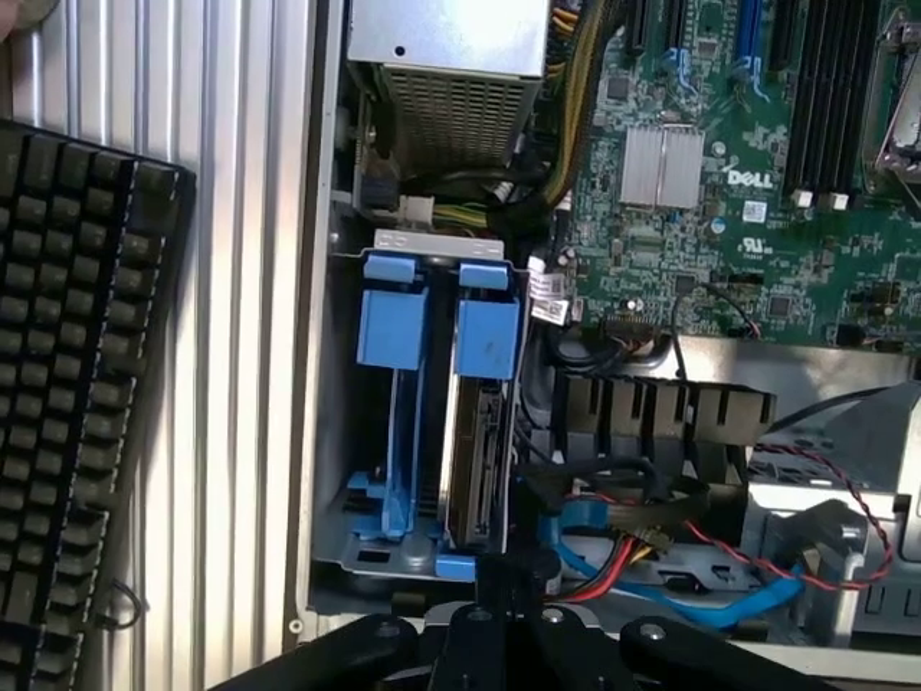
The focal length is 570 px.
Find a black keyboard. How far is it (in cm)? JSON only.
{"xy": [71, 389], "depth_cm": 31.8}
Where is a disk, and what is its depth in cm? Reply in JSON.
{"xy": [481, 432], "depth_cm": 20.4}
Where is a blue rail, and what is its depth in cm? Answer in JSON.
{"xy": [393, 359], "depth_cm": 19.5}
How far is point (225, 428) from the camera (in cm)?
35.9
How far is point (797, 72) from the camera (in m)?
0.312
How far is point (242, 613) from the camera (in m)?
0.374
